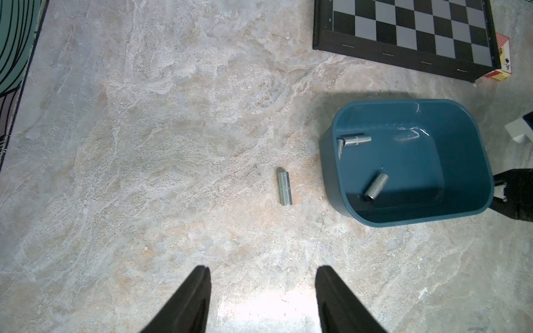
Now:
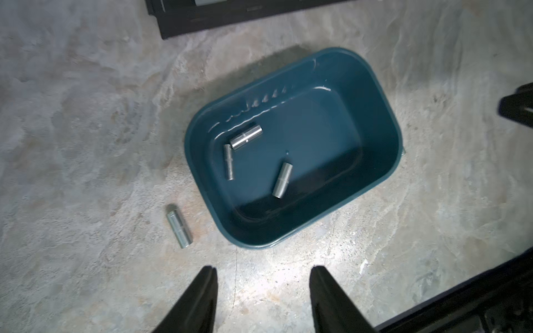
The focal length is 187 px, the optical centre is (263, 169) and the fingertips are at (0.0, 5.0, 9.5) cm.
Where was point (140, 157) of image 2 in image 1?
[270, 122]
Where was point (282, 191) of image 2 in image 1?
[375, 193]
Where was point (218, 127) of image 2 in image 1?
[339, 124]
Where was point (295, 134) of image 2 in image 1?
[392, 156]
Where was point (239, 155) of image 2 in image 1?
[345, 152]
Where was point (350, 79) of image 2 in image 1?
[451, 130]
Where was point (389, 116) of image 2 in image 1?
[485, 167]
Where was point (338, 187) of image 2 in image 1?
[415, 211]
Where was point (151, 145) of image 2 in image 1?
[280, 117]
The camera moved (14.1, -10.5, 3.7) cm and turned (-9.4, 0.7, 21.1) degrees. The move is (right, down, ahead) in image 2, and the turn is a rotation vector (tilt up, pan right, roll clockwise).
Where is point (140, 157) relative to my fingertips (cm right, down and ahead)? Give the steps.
Match in image 1: (270, 122)
Lens distortion: small
Corrected for the turn = (270, 122) rotated by (9.4, -0.7, -21.1) degrees = (244, 89)
Disparity in x = 244 - 140 = 104 px
Pixels from centre = 244 - 263 = -19 px
Depth = (focal length * move right - pixels from centre * move ahead) / disparity = (187 * 14.1 - (-19) * 3.7) / 104 = (2636.7 - (-70.3)) / 104 = 2707 / 104 = 26.0 cm
Right of the camera = (x - centre x) * depth / focal length = (140 - 263) * 26.0 / 187 = -17.1 cm
Down from the camera = (y - centre y) * depth / focal length = (157 - 169) * 26.0 / 187 = -1.7 cm
Offset = (right, down, depth) - fingertips = (-17.1, -1.7, 26.0) - (0.0, 5.0, 9.5) = (-17.1, -6.7, 16.5) cm
Would the fingertips close on that exact spot? no
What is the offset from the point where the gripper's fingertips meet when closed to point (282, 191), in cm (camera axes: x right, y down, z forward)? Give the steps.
Match in image 1: (375, 193)
Lens distortion: small
Corrected for the turn = (375, 193) rotated by (9.4, -0.7, -21.1) degrees = (369, 121)
Disparity in x = 369 - 282 = 87 px
Pixels from centre = 369 - 263 = 106 px
Depth = (focal length * move right - pixels from centre * move ahead) / disparity = (187 * 14.1 - 106 * 3.7) / 87 = (2636.7 - 392.2) / 87 = 2244.5 / 87 = 25.8 cm
Right of the camera ~ 2.6 cm
Down from the camera ~ 2.8 cm
Offset = (right, down, depth) - fingertips = (2.6, 2.8, 25.8) - (0.0, 5.0, 9.5) = (2.6, -2.2, 16.3) cm
Would the fingertips close on that exact spot? no
